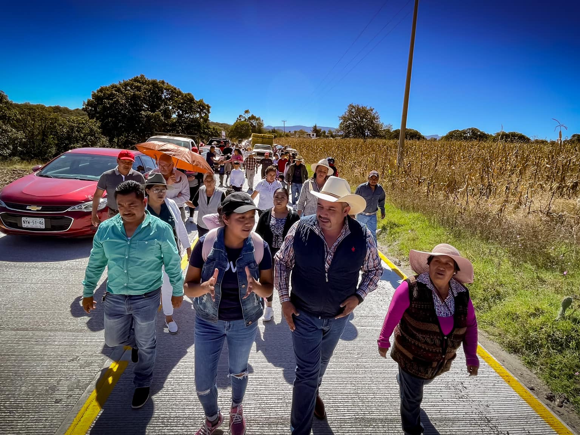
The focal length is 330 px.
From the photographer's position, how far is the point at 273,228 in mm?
3956

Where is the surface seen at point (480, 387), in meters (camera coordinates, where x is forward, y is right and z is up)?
(3.21, 1.89, -1.68)

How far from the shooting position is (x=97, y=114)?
3190cm

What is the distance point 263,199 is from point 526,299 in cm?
440

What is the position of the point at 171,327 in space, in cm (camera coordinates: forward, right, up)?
(389, -136, -128)

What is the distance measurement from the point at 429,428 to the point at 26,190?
7259 mm

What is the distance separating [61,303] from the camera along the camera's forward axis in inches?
173

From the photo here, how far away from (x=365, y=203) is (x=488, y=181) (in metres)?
7.74

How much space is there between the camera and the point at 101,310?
168 inches

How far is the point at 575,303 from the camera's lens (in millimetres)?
4328

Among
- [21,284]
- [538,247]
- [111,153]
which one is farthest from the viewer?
[111,153]

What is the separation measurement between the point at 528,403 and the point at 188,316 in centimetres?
378

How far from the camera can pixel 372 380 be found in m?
3.25

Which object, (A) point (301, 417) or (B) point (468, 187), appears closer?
(A) point (301, 417)

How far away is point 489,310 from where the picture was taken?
4609mm

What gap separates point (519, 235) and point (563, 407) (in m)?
4.34

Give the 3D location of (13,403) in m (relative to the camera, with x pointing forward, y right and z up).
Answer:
(2.75, -2.21, -1.49)

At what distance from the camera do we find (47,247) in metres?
6.36

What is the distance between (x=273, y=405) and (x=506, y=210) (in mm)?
7661

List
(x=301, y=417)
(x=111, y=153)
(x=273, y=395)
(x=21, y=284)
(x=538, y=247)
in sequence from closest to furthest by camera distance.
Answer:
1. (x=301, y=417)
2. (x=273, y=395)
3. (x=21, y=284)
4. (x=538, y=247)
5. (x=111, y=153)

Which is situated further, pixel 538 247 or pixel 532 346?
pixel 538 247

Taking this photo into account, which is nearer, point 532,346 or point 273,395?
point 273,395

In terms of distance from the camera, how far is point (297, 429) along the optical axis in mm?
2418
